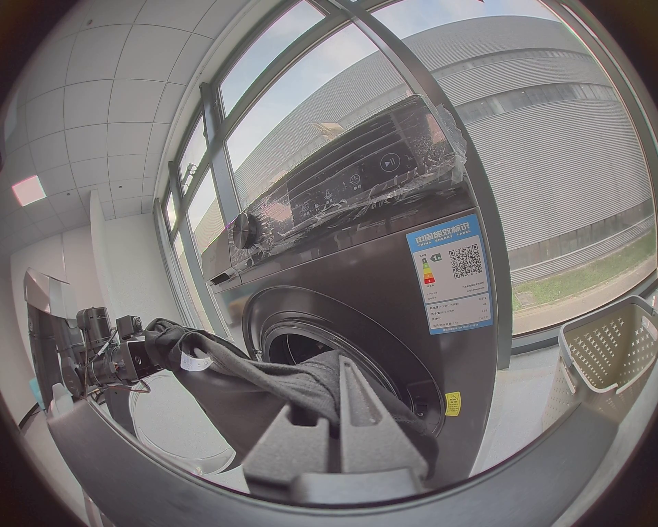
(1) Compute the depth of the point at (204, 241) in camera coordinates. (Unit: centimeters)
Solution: 189.9
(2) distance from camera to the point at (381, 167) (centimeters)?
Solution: 14.7
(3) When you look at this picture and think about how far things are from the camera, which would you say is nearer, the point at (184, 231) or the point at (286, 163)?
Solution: point at (286, 163)
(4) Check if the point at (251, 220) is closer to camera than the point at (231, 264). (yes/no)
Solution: yes
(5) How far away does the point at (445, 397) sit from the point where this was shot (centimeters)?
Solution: 16.9
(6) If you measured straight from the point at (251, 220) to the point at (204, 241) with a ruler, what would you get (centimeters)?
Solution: 216.9
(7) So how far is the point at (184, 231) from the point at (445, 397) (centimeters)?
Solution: 304.1
